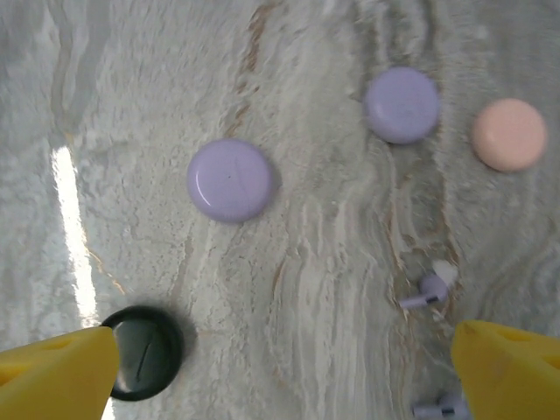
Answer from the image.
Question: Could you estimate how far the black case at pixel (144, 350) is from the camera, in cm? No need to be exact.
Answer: I'd estimate 18 centimeters.

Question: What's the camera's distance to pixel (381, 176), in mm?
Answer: 227 millimeters, roughly.

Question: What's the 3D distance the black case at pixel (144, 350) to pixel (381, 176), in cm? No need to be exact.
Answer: It's about 18 centimeters.

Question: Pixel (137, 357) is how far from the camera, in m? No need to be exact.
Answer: Pixel (137, 357) sits about 0.18 meters away.

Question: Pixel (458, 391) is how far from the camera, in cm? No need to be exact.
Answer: The camera is 22 centimeters from pixel (458, 391).

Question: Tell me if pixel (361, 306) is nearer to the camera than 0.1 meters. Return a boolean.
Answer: False

